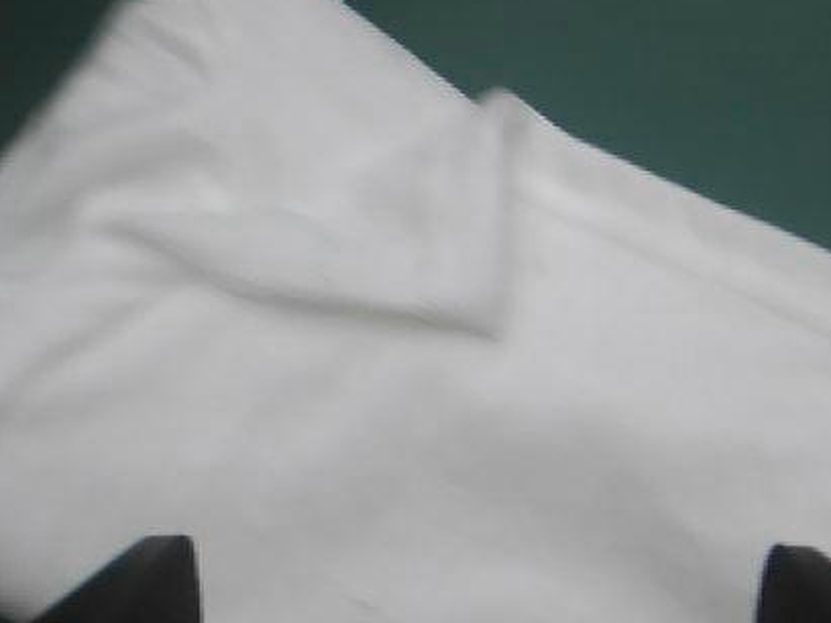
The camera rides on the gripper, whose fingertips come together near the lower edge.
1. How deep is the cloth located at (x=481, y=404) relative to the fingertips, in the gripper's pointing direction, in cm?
About 13.8 cm along the axis.
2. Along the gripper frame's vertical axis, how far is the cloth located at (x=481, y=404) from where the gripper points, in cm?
Move 3.4 cm down.
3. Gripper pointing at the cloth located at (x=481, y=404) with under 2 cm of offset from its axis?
no
